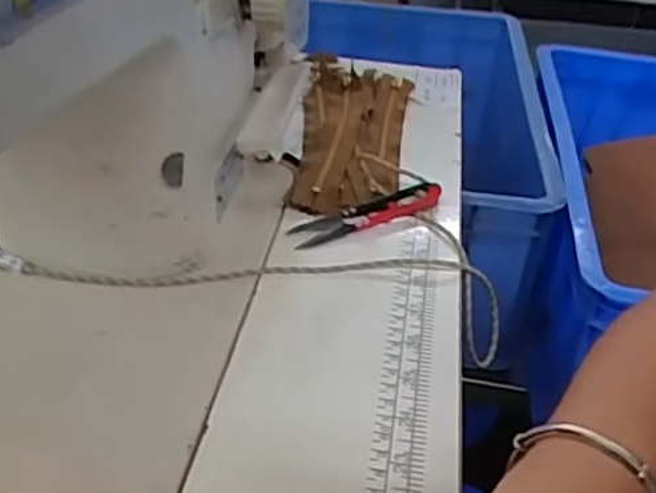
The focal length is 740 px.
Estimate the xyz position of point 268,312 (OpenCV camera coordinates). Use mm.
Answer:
(-32, 35, 394)

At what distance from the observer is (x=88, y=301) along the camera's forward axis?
386 millimetres

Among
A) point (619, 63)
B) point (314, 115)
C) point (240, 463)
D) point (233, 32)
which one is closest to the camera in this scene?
point (240, 463)

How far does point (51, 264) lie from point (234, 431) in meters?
0.14

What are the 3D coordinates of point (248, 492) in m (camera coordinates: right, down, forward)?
(-0.032, 0.100, 0.303)

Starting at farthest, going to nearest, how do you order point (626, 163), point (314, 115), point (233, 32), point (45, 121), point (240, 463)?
point (626, 163) > point (314, 115) > point (233, 32) > point (45, 121) > point (240, 463)

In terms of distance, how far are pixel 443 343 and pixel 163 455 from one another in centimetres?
14.7

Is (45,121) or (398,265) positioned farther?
(398,265)

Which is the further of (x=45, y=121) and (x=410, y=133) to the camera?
(x=410, y=133)

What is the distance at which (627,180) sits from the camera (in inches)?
31.74

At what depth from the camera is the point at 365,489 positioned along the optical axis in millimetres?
304

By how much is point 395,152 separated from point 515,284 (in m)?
0.21

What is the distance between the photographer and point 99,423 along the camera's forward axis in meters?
0.33

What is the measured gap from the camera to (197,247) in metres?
0.40

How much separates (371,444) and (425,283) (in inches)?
4.58

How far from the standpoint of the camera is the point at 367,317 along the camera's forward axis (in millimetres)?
388

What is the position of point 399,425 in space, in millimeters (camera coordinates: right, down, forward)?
(32, 80, 331)

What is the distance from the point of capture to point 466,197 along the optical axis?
609 mm

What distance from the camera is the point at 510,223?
0.62 metres

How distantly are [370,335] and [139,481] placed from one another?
13.3cm

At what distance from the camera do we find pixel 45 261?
39.8 centimetres

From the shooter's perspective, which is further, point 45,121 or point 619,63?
point 619,63

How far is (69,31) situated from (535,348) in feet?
1.66
